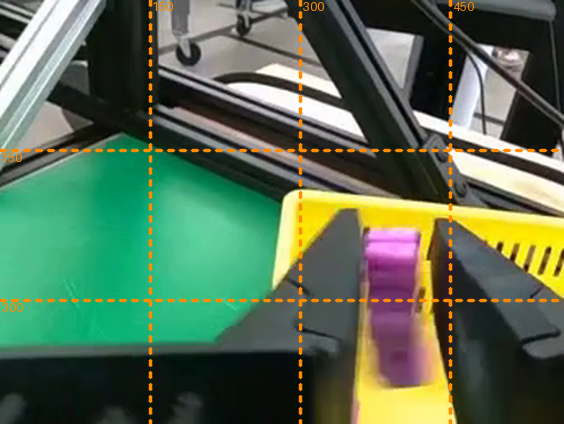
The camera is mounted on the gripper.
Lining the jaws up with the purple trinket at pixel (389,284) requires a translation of 2mm to the left and 7mm down.
